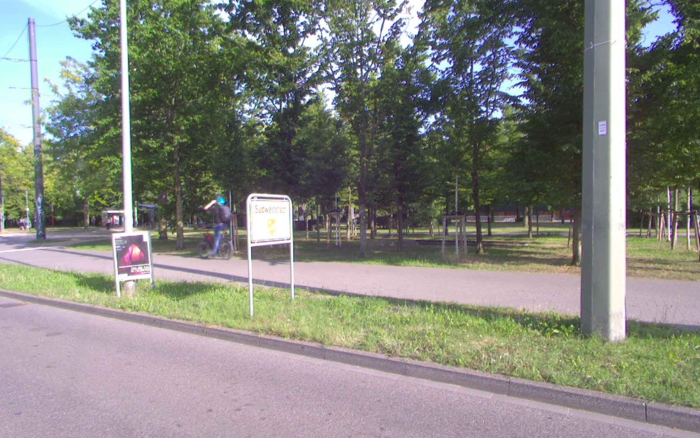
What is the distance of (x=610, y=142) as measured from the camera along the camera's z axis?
464cm

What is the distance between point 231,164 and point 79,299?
904cm

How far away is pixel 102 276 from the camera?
9.84 metres

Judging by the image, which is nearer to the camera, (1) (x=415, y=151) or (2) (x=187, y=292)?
(2) (x=187, y=292)

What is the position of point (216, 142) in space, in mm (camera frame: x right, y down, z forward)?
(-5750, -3159, 17922)

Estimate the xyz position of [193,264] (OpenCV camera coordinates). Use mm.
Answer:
(-4614, 1276, 12186)

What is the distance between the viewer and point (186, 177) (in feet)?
60.3

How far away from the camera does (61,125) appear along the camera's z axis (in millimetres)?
21057

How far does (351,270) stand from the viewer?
33.2 ft

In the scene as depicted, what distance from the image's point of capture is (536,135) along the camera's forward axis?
10108 mm

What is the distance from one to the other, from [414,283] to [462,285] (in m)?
0.95

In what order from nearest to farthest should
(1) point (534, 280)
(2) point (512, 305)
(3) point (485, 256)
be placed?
(2) point (512, 305)
(1) point (534, 280)
(3) point (485, 256)

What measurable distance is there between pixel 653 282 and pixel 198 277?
367 inches

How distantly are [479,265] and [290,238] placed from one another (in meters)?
5.92

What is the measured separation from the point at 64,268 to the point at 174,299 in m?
6.71

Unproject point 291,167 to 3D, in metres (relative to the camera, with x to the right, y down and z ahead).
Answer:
(-1.97, -1.67, 14.06)

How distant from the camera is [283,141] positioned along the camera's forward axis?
14.6 metres

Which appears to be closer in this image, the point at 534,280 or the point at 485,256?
the point at 534,280

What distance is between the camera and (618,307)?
4616mm

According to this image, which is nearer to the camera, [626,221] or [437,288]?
[626,221]

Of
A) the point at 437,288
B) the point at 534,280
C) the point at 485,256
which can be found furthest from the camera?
the point at 485,256

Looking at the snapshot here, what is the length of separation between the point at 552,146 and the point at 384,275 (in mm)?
5029

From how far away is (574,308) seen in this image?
6076 millimetres
